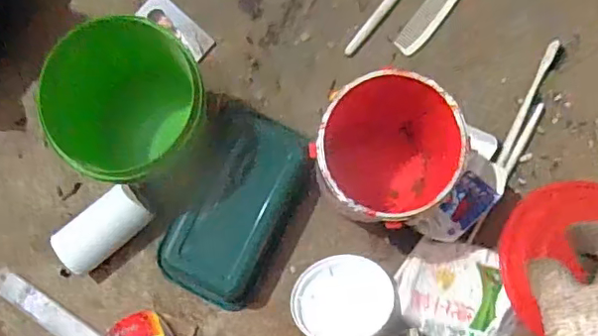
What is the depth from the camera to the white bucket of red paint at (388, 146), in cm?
47.9
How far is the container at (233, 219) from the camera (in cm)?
53.4
